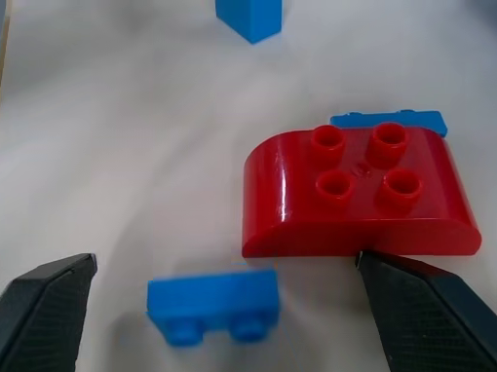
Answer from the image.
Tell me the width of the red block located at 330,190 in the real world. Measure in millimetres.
31 mm
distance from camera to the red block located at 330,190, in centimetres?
9.2 cm
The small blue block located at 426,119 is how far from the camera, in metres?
0.109 m
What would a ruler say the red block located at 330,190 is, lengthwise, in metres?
0.053 m
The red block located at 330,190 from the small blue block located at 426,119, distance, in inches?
1.7 in
